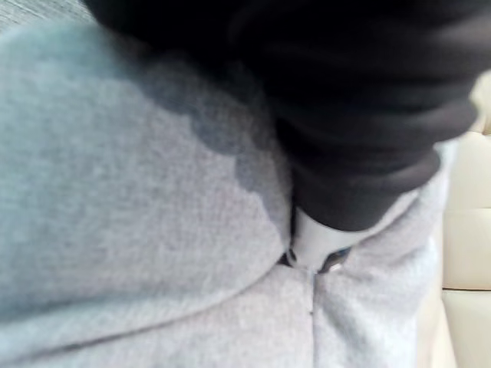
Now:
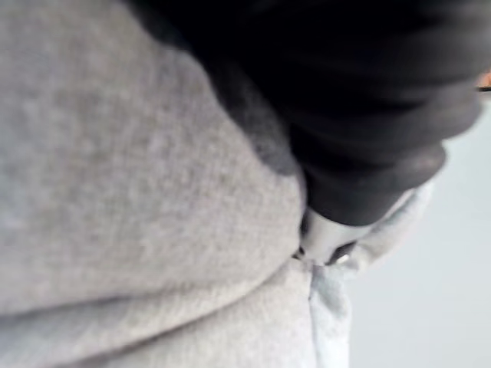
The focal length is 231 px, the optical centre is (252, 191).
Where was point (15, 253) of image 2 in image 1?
out of view
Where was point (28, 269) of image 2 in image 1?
out of view
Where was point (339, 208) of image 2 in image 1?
on the gripper
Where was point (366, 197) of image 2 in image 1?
on the gripper
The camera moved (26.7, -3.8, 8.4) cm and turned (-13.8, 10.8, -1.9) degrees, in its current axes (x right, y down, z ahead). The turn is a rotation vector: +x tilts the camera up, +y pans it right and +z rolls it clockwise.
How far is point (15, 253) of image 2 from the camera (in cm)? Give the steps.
Match in image 1: out of view, so can't triangulate
Estimated depth ~ 4.5 cm
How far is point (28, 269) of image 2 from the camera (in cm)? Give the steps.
Match in image 1: out of view, so can't triangulate
Estimated depth ~ 4.7 cm
